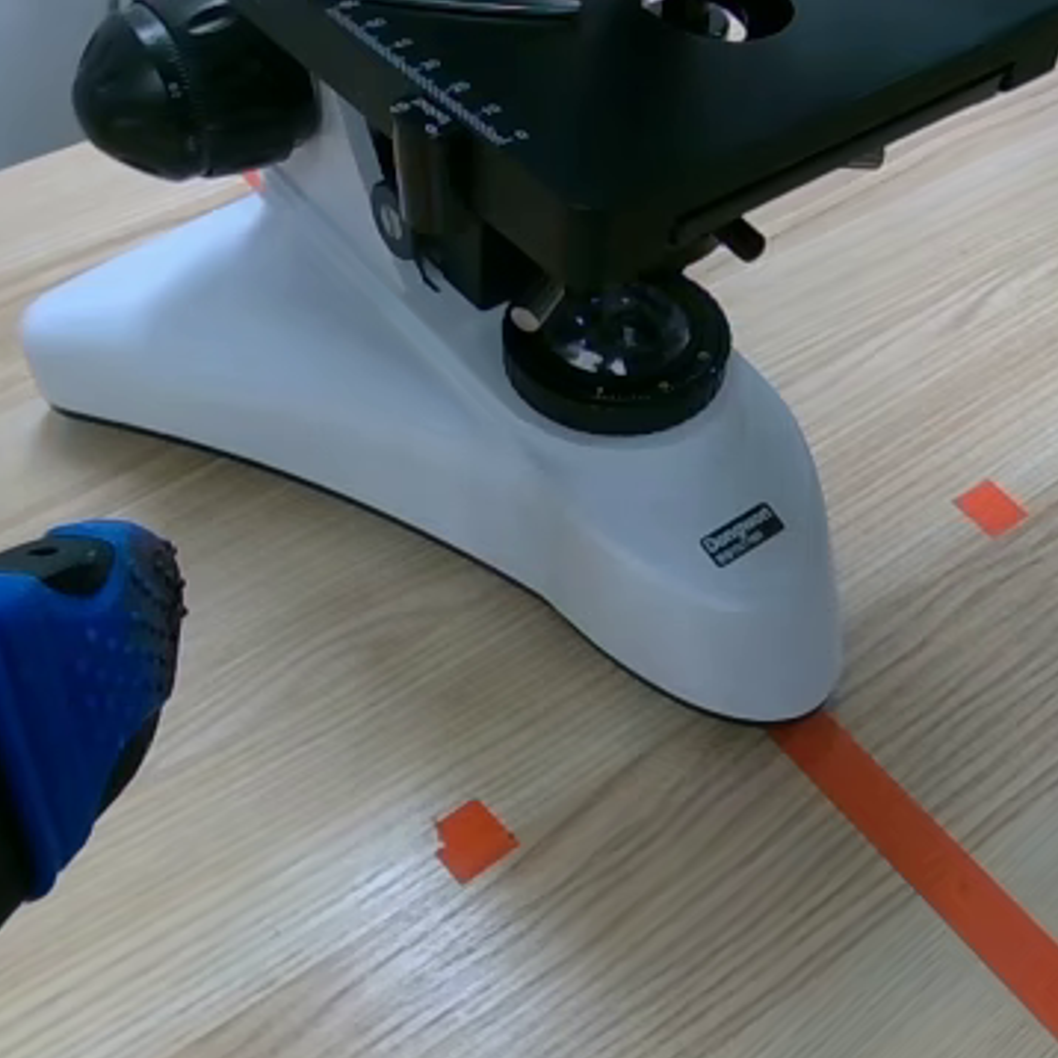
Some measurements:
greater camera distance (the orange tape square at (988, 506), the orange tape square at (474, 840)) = the orange tape square at (988, 506)
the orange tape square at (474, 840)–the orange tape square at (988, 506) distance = 21.5 cm
